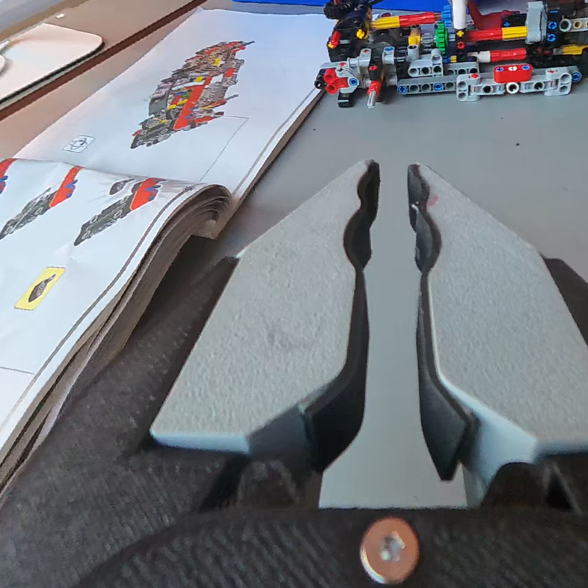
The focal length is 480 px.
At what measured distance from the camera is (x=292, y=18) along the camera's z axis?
1.402ft

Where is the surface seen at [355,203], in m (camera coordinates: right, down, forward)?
(0.015, -0.021, 0.108)

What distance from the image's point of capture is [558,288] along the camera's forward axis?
8.1 cm

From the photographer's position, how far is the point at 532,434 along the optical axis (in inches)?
2.48

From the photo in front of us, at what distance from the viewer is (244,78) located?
1.215 ft

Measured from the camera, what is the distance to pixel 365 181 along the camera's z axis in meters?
0.117

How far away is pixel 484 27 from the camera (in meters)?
0.298

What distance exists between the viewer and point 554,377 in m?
0.069

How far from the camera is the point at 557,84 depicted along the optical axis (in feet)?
0.856

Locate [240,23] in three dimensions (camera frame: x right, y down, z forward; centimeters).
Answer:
(-4.8, -25.6, 44.1)

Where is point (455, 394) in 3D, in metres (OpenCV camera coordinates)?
(0.024, 0.014, 0.069)

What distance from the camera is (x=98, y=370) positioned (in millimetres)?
227
